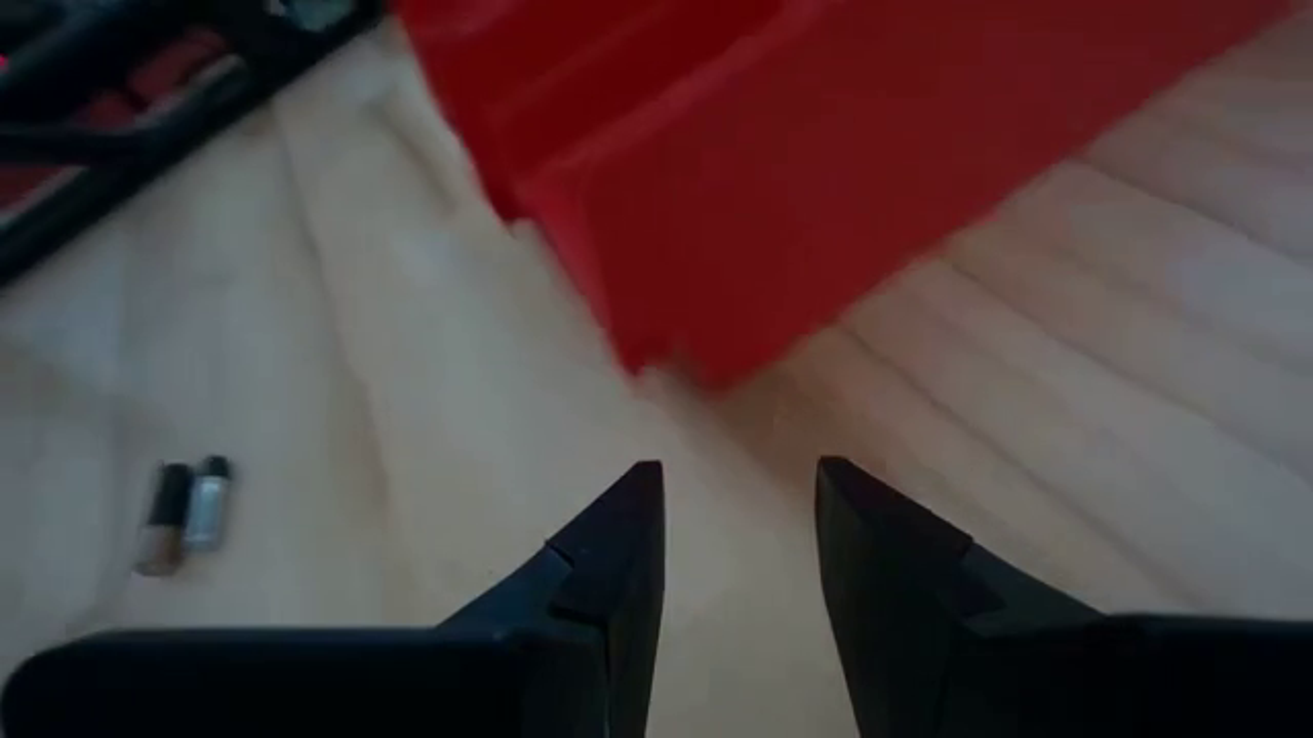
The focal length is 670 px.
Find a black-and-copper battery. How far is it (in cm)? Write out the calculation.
Location: (167, 519)
Edge pixels: (156, 577), (173, 464)
Apparent span = sqrt((173 - 156)**2 + (577 - 464)**2) = 114 px
Real span ~ 4.8 cm
Depth = focal length * real span / apparent span = 670 * 4.8 / 114 = 28.2 cm
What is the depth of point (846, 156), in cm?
17.3
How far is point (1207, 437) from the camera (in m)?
0.15
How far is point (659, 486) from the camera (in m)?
0.10
